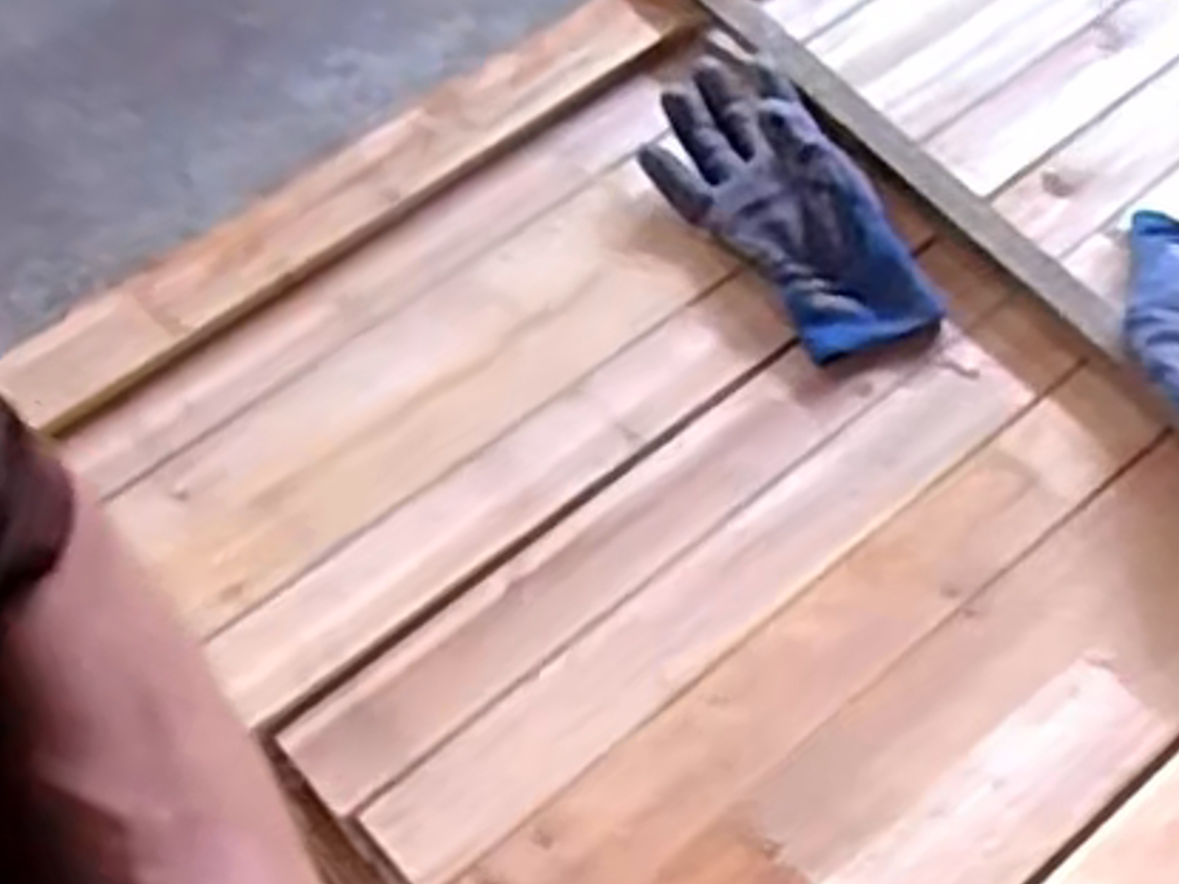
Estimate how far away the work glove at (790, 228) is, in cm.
97.0
